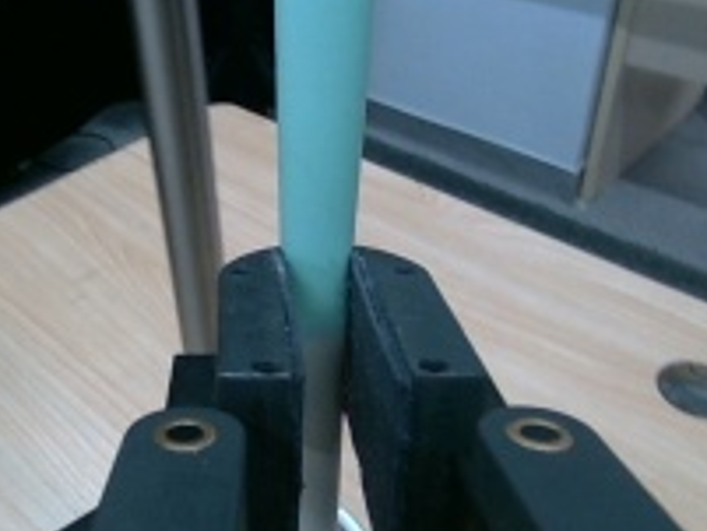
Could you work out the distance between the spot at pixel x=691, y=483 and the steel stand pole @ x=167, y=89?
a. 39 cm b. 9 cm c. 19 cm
a.
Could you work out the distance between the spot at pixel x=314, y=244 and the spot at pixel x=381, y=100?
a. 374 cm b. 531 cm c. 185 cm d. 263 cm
c.
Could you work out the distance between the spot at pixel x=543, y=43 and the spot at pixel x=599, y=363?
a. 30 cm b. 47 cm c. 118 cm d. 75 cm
c.
